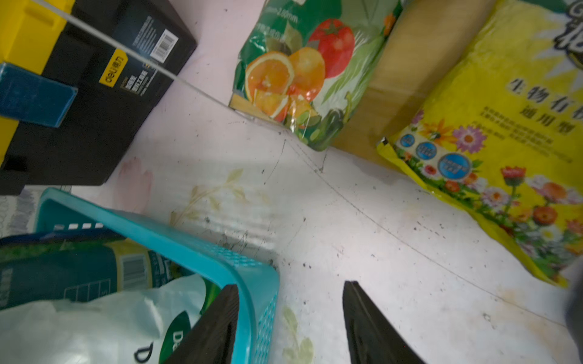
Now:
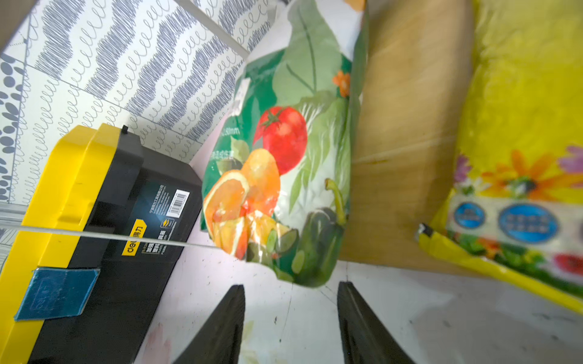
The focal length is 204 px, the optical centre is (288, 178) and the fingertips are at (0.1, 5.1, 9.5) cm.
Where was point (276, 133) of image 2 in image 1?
[332, 44]
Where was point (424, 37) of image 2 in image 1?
[454, 4]
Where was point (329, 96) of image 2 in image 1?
[376, 32]
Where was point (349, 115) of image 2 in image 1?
[380, 53]
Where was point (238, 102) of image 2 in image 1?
out of view
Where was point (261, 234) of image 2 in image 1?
[296, 110]
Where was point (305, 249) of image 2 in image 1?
[321, 129]
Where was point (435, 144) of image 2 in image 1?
[412, 95]
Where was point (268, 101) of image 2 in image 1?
[334, 11]
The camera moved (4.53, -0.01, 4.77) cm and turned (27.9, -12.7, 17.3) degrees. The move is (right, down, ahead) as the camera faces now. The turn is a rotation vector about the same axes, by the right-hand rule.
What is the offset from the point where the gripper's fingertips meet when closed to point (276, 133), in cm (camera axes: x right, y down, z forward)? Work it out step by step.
Same point in image 1: (332, 44)
Lens distortion: small
Corrected for the turn = (332, 44) rotated by (-27.9, 12.7, -17.3) degrees = (346, 143)
Parallax in x = 346 - 276 = 70 px
Pixels from centre = 346 - 288 = 58 px
Depth = (focal length * move right - pixels from centre * move ahead) / parallax = (204 * 4.53 - 58 * 4.77) / 70 = (924.12 - 276.66) / 70 = 647.46 / 70 = 9.2 cm
Right of the camera = (x - centre x) * depth / focal length = (276 - 288) * 9.2 / 204 = -0.5 cm
Down from the camera = (y - centre y) * depth / focal length = (133 - 178) * 9.2 / 204 = -2.0 cm
From the fingertips = (right, down, depth) - fingertips = (-0.5, -2.0, 9.2) - (0.1, 5.1, 9.5) = (-0.6, -7.1, -0.3) cm
Between the fingers? no
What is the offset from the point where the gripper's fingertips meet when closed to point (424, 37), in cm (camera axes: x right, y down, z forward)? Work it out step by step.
Same point in image 1: (454, 4)
Lens distortion: small
Corrected for the turn = (454, 4) rotated by (-27.9, 12.7, -17.3) degrees = (435, 79)
Parallax in y = 79 - 37 = 42 px
Pixels from centre = 79 - 178 = -99 px
Depth = (focal length * move down - pixels from centre * move ahead) / parallax = (204 * (-0.01) - (-99) * 4.77) / 42 = (-2.04 - (-472.23)) / 42 = 470.19 / 42 = 11.2 cm
Right of the camera: about 7.5 cm
Down from the camera: about -7.2 cm
From the fingertips = (right, down, depth) - fingertips = (7.5, -7.2, 11.2) - (0.1, 5.1, 9.5) = (7.4, -12.3, 1.7) cm
Between the fingers? no
